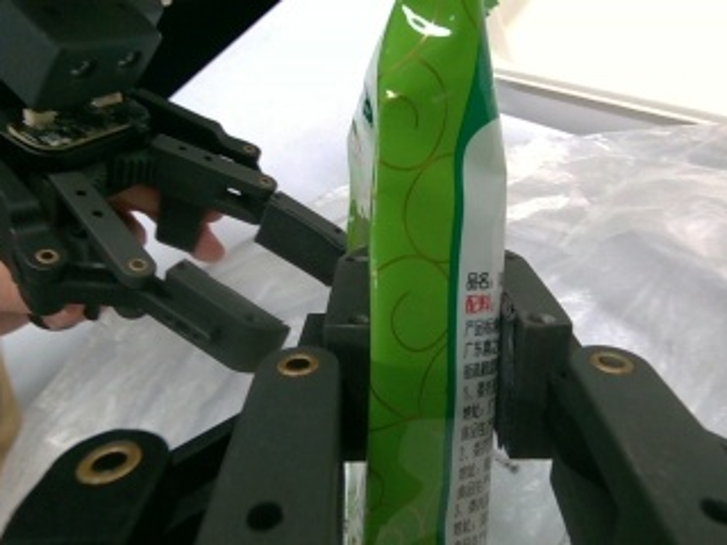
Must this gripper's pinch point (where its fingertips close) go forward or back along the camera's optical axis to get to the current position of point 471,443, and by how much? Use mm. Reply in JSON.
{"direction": "back", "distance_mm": 32}

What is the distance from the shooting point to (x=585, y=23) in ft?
0.936

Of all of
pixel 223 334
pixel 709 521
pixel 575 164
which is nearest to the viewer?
pixel 709 521

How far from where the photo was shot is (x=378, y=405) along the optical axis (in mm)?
77

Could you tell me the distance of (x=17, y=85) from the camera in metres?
0.161

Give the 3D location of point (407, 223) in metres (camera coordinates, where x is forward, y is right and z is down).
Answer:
(0.072, 0.007, -0.007)

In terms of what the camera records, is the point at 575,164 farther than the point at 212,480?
Yes

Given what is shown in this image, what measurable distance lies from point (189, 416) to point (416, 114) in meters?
0.220

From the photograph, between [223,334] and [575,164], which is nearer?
[223,334]

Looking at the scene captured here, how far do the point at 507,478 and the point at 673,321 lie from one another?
8.4 cm

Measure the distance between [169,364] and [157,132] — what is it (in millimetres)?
125

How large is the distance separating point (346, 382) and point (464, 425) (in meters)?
0.020

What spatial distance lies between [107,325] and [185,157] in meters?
0.163

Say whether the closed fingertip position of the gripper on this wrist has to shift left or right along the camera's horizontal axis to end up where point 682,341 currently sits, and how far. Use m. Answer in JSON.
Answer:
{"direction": "right", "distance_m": 0.098}

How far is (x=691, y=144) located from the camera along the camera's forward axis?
0.670 feet

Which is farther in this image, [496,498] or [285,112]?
[285,112]

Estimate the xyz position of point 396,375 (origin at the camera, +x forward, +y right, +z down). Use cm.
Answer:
(7.6, 0.5, 1.6)

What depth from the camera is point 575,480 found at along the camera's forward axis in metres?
0.068

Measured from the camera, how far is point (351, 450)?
81 mm

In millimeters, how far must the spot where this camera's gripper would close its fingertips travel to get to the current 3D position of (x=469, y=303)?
36

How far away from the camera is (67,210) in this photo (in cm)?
16.1

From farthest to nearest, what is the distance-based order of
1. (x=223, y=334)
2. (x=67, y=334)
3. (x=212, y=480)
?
1. (x=67, y=334)
2. (x=223, y=334)
3. (x=212, y=480)

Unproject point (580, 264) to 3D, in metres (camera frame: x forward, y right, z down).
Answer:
(0.204, 0.093, -0.003)

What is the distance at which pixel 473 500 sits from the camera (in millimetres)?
82

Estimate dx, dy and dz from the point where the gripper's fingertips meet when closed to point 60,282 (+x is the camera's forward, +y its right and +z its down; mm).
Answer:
(35, -103, -4)

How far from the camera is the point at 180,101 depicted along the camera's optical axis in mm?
452
